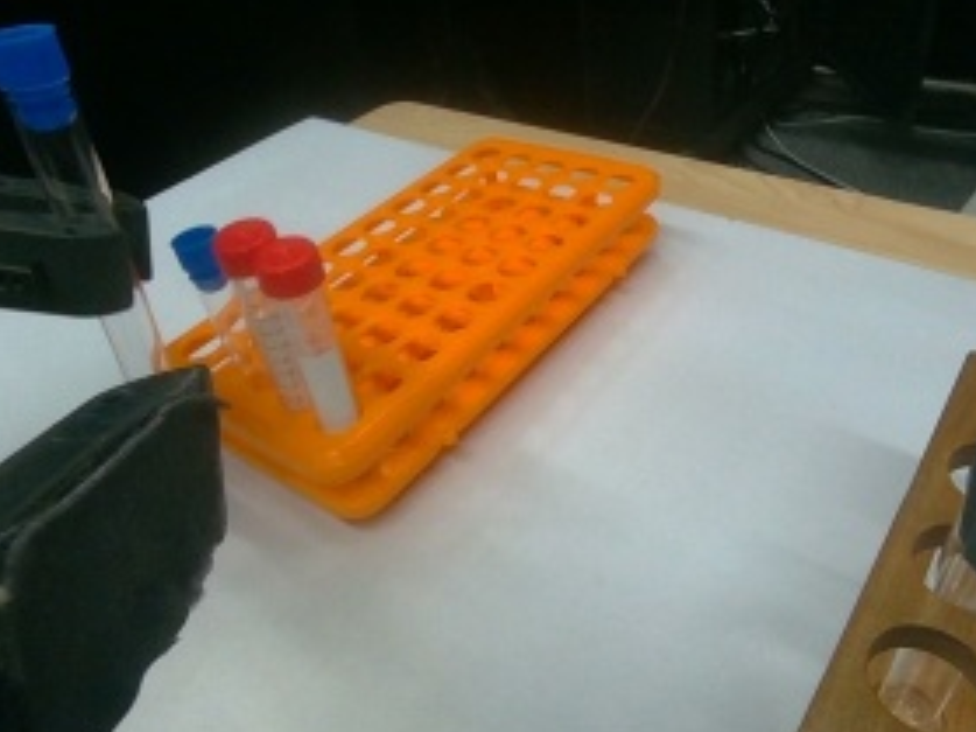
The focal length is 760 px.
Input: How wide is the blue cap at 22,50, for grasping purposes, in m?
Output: about 0.015 metres
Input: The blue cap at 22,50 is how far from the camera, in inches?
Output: about 6.5 inches
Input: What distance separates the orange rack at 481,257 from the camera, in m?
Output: about 0.365 metres
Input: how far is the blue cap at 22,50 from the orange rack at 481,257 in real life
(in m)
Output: about 0.222 metres
